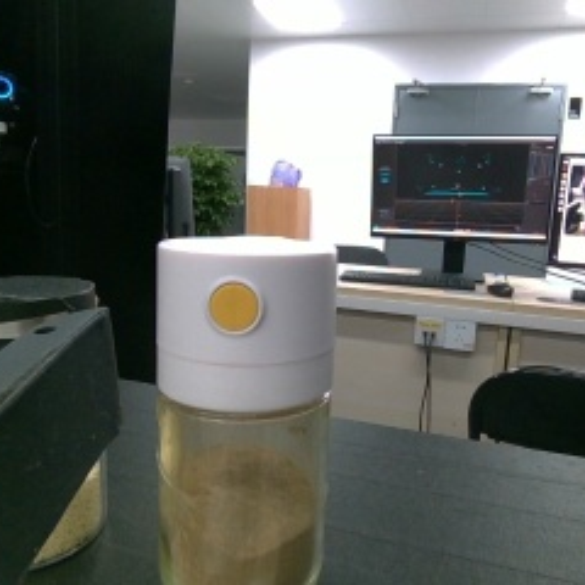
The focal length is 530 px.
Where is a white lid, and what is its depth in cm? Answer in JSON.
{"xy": [242, 286], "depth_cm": 14.9}
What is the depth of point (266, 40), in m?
4.758
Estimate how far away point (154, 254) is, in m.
1.419
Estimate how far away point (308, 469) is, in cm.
17.1
